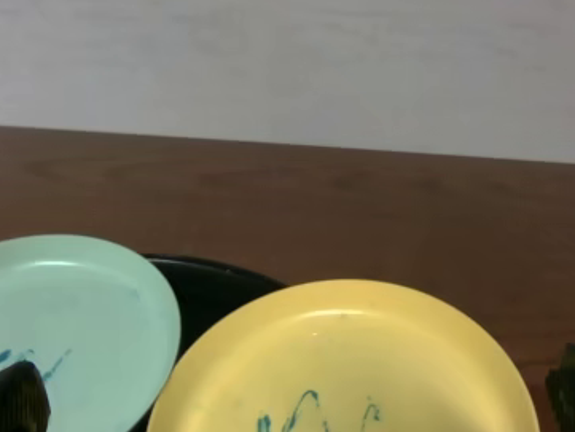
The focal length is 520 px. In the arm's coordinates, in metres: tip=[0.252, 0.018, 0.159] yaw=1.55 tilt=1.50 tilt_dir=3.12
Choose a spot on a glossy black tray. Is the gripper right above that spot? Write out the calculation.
Glossy black tray: pixel (204, 276)
Where the gripper would land: below the image
Offset right in the image ≈ -0.056 m
Offset up in the image ≈ 0.237 m
Image right, in the arm's axes = (cos(yaw), sin(yaw)) = (cos(1.55), sin(1.55)) = (0.021, 1.000)
Image up, in the arm's axes = (-sin(yaw), cos(yaw)) = (-1.000, 0.021)
Move = offset right × image right + offset up × image up = -0.056 × (0.021, 1.000) + 0.237 × (-1.000, 0.021) = (-0.238, -0.051) m
New position = tip + move = (0.252, 0.018) + (-0.238, -0.051) = (0.014, -0.033) m
Length of the move = √((-0.238)² + (-0.051)²) = 0.243 m
Lined up (within 0.02 m)? 0.243 ≥ 0.02, so no
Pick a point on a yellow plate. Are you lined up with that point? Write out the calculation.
Yellow plate: pixel (348, 384)
Where the gripper would land: below the image
Offset right in the image ≈ 0.038 m
Offset up in the image ≈ 0.141 m
Image right, in the arm's axes = (cos(yaw), sin(yaw)) = (cos(1.55), sin(1.55)) = (0.021, 1.000)
Image up, in the arm's axes = (-sin(yaw), cos(yaw)) = (-1.000, 0.021)
Move = offset right × image right + offset up × image up = 0.038 × (0.021, 1.000) + 0.141 × (-1.000, 0.021) = (-0.140, 0.041) m
New position = tip + move = (0.252, 0.018) + (-0.140, 0.041) = (0.112, 0.059) m
Length of the move = √((-0.140)² + 0.041²) = 0.146 m
Lined up (within 0.02 m)? 0.146 ≥ 0.02, so no
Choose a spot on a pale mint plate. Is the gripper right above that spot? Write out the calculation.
Pale mint plate: pixel (3, 338)
Where the gripper would land: below the image
Offset right in the image ≈ -0.170 m
Offset up in the image ≈ 0.170 m
Image right, in the arm's axes = (cos(yaw), sin(yaw)) = (cos(1.55), sin(1.55)) = (0.021, 1.000)
Image up, in the arm's axes = (-sin(yaw), cos(yaw)) = (-1.000, 0.021)
Move = offset right × image right + offset up × image up = -0.170 × (0.021, 1.000) + 0.170 × (-1.000, 0.021) = (-0.174, -0.166) m
New position = tip + move = (0.252, 0.018) + (-0.174, -0.166) = (0.078, -0.148) m
Length of the move = √((-0.174)² + (-0.166)²) = 0.240 m
Lined up (within 0.02 m)? 0.240 ≥ 0.02, so no
